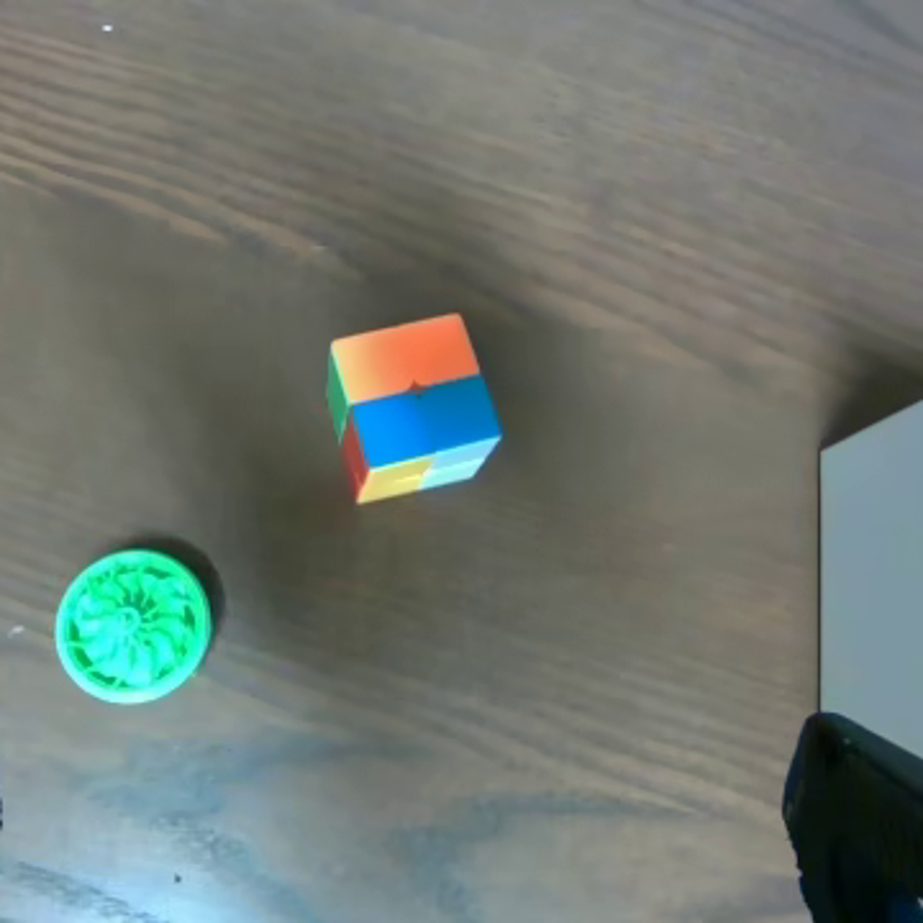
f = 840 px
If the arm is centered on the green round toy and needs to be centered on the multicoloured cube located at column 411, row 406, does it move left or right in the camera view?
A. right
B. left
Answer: A.
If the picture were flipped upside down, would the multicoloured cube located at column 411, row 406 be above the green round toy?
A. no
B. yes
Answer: A.
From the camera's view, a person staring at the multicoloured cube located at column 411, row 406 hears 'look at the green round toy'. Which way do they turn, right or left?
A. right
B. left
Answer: B.
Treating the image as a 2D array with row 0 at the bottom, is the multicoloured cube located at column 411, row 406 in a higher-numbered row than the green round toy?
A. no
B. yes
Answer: B.
